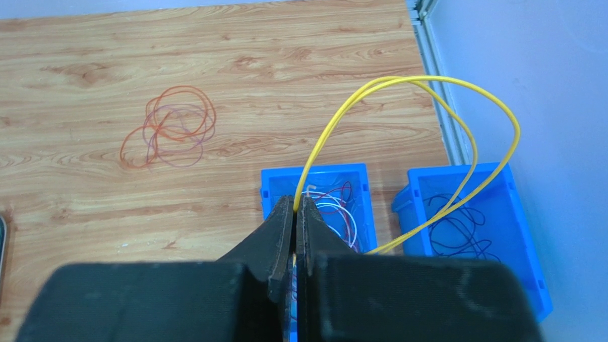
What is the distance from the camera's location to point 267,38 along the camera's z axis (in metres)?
0.669

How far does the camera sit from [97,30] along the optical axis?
0.654 m

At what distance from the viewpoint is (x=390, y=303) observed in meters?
0.032

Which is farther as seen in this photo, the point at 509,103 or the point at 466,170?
the point at 509,103

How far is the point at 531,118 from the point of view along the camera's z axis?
495 millimetres

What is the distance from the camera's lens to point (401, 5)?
0.715m

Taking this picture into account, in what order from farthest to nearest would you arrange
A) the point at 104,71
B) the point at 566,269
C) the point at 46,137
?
the point at 104,71 > the point at 46,137 > the point at 566,269

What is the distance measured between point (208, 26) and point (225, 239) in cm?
44.3

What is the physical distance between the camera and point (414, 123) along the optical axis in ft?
2.058

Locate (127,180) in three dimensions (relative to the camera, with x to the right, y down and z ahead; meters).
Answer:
(-0.312, 0.017, 0.561)

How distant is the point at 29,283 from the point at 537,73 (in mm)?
838

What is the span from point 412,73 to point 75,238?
68.9 centimetres

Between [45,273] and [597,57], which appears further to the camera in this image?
[45,273]

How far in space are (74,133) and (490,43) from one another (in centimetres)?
76.2

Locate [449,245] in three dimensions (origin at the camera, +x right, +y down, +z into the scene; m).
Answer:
(0.245, 0.126, 0.554)

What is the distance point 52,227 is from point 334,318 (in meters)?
0.660

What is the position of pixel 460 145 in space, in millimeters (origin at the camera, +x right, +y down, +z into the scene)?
(317, -53, 668)

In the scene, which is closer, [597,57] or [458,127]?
[597,57]

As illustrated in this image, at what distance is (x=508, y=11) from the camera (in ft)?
1.692

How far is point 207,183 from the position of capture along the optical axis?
0.568m

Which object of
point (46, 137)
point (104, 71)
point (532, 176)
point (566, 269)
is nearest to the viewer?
point (566, 269)

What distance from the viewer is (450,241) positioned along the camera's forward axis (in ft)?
1.827

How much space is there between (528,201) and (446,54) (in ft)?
1.172
